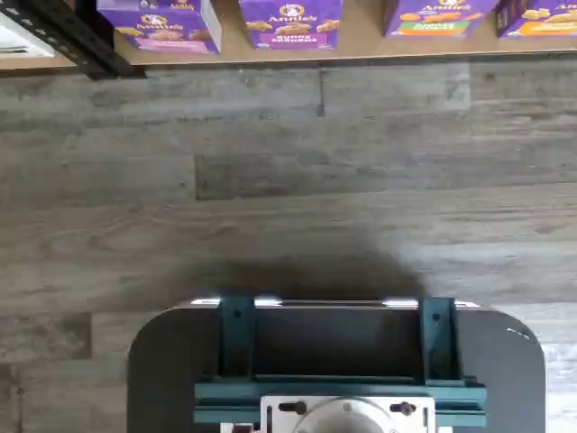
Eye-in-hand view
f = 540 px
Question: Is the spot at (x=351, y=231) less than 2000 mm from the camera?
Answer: yes

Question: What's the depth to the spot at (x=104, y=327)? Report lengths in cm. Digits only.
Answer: 99.6

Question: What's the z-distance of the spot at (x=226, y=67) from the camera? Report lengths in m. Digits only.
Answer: 0.994

